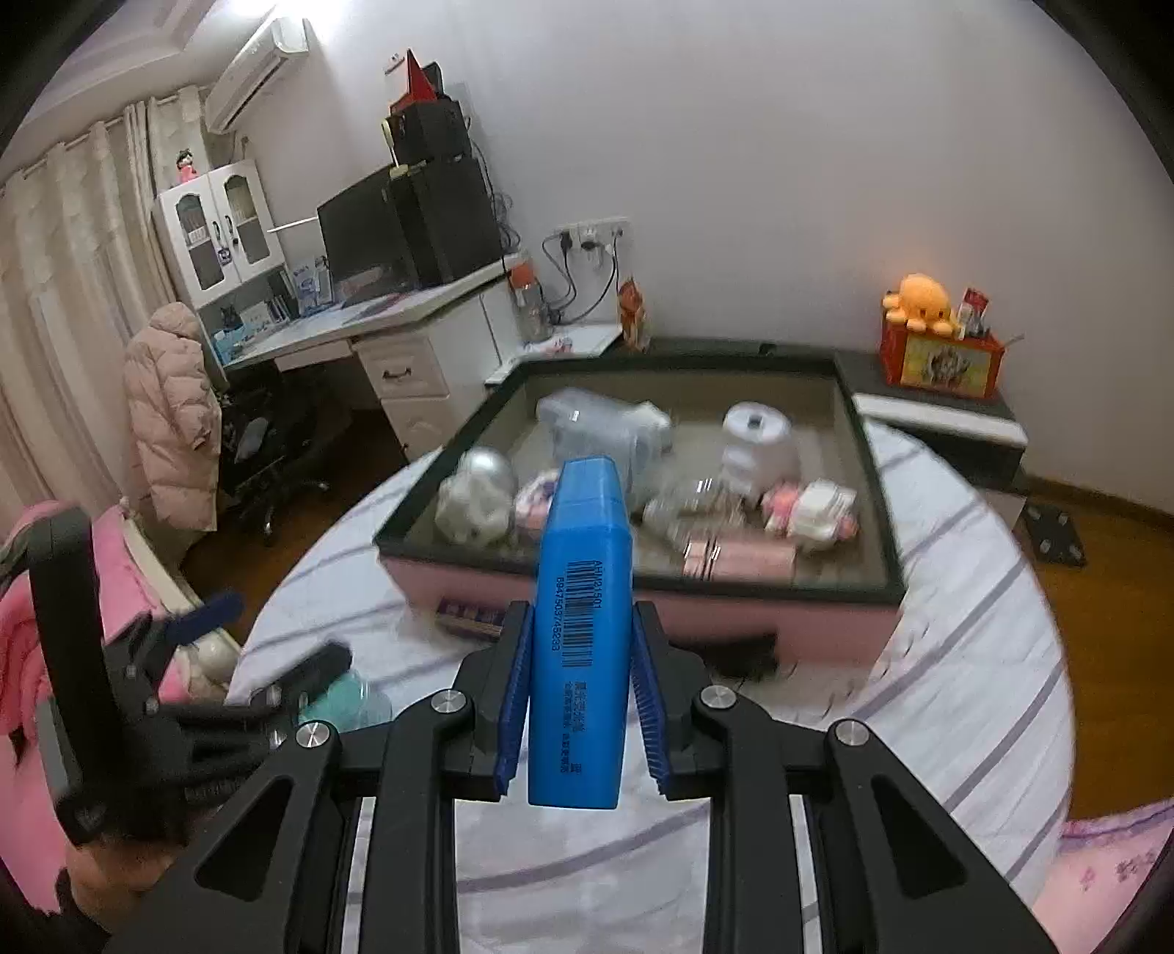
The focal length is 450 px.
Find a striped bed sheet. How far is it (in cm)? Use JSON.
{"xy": [954, 624], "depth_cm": 17.8}
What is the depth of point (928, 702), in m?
0.155
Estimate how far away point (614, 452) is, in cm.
29.3
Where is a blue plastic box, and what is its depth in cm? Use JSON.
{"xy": [584, 588], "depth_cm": 11.1}
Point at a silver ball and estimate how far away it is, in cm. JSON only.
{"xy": [489, 465], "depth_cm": 30.0}
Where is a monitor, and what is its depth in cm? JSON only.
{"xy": [367, 228], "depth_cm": 127.4}
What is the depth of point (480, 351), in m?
1.238
